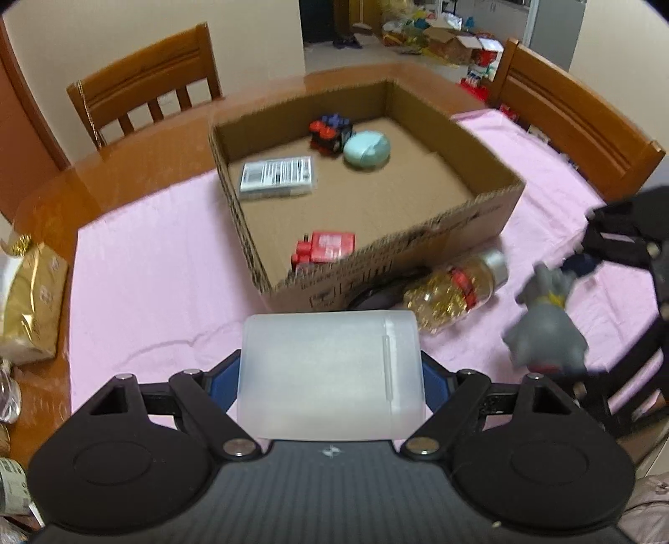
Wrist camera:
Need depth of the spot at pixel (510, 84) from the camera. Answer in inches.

18.8 in

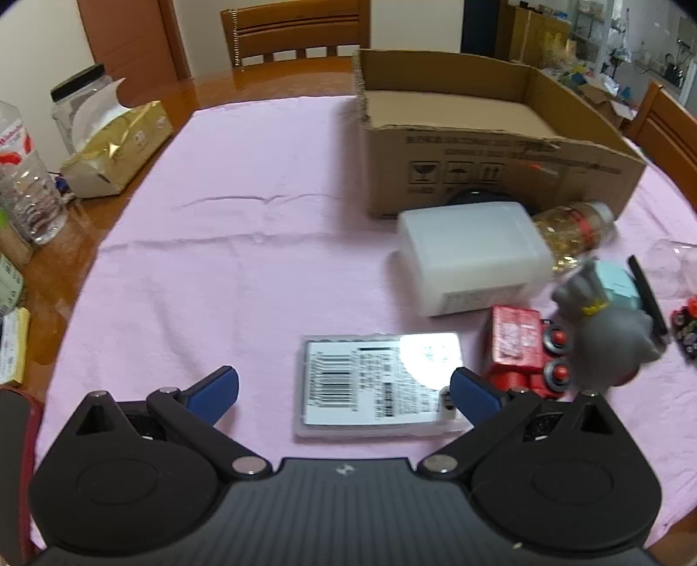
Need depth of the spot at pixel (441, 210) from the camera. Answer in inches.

7.4 in

